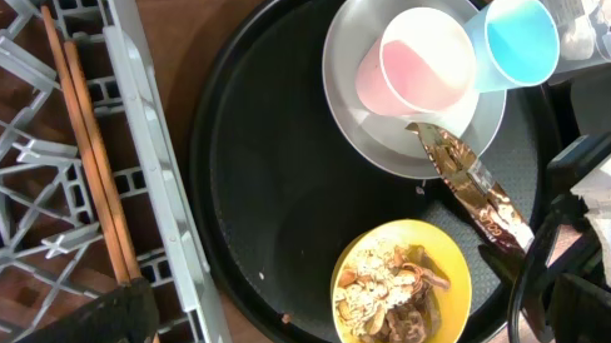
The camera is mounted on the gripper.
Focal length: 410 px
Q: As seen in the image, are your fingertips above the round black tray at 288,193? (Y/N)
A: N.
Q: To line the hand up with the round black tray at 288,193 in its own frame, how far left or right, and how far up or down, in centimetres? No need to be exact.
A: To line the gripper up with the round black tray at 288,193 in its own frame, it should move 6 centimetres left and 11 centimetres down.
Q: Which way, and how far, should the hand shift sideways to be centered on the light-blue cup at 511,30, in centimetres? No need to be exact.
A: Seen from the wrist camera, the light-blue cup at 511,30 is offset from the fingertips by 14 centimetres right.
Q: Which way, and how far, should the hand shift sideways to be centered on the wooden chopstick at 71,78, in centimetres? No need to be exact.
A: Seen from the wrist camera, the wooden chopstick at 71,78 is offset from the fingertips by 19 centimetres left.
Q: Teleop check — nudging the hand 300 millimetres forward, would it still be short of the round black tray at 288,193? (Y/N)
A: N.
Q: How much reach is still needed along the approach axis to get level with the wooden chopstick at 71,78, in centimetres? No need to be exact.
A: Along where the gripper points, the separation between its tips and the wooden chopstick at 71,78 is 20 centimetres.
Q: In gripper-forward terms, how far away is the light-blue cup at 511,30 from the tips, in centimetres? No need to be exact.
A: Only counting the approach direction, the light-blue cup at 511,30 is forward of the fingertip plane by 30 centimetres.
